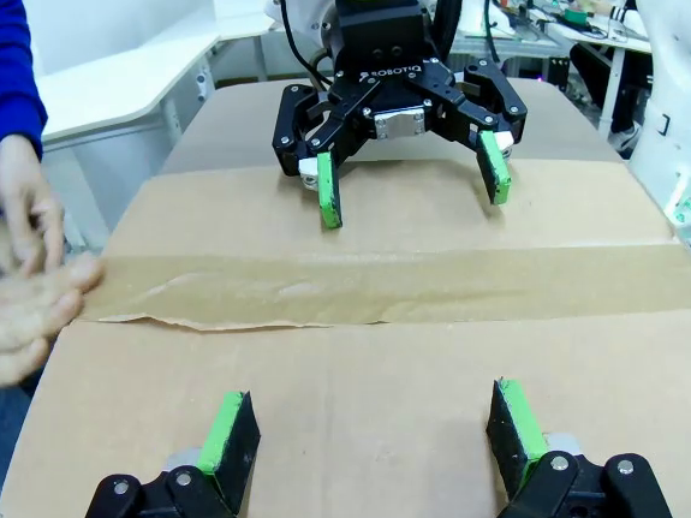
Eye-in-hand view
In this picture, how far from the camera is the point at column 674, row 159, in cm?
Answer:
approx. 52.5 cm
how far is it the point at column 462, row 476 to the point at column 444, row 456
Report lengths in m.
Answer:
approx. 0.011 m
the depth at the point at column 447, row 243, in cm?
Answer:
approx. 22.1 cm
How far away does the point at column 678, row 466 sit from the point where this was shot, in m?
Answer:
approx. 0.111 m
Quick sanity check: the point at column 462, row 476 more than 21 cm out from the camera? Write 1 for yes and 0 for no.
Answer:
0
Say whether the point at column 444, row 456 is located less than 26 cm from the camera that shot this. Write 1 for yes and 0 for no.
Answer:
1
